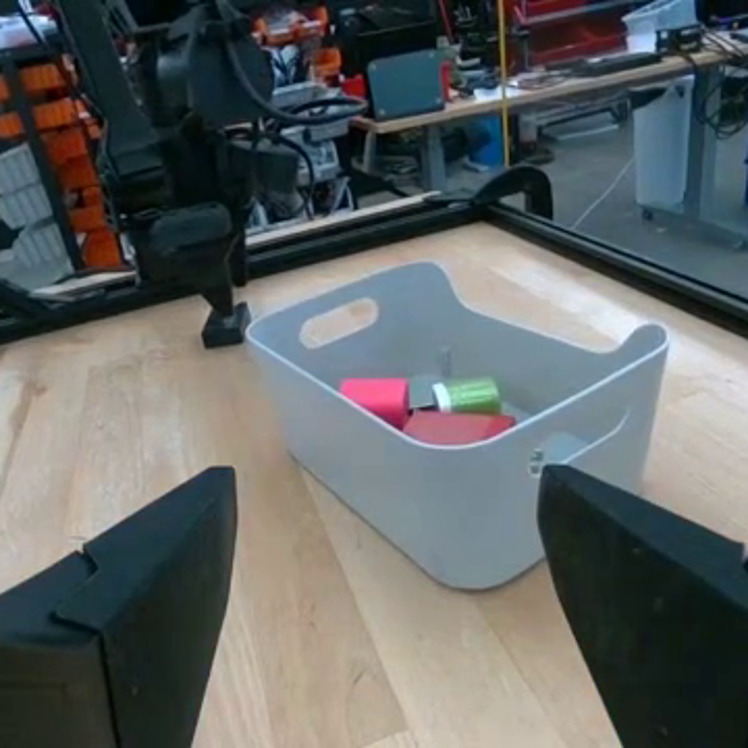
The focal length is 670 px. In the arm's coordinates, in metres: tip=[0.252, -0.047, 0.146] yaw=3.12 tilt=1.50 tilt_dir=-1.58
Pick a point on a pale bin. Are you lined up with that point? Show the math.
Pale bin: at (566, 435)
Spot straight below the gripper: below the image
Error right in the image ~ 0.072 m
Error up in the image ~ 0.143 m
Image right, in the arm's axes = (cos(yaw), sin(yaw)) = (cos(3.12), sin(3.12)) = (-1.000, 0.022)
Image up, in the arm's axes = (-sin(yaw), cos(yaw)) = (-0.022, -1.000)
Move = error right * image right + error up * image up = 0.072 * (-1.000, 0.022) + 0.143 * (-0.022, -1.000) = (-0.075, -0.141) m
Goal = tip + move = (0.252, -0.047) + (-0.075, -0.141) = (0.177, -0.188) m
Length of the move = sqrt((-0.075)**2 + (-0.141)**2) = 0.160 m
Lined up (within 0.02 m)? 0.160 >= 0.02, so no
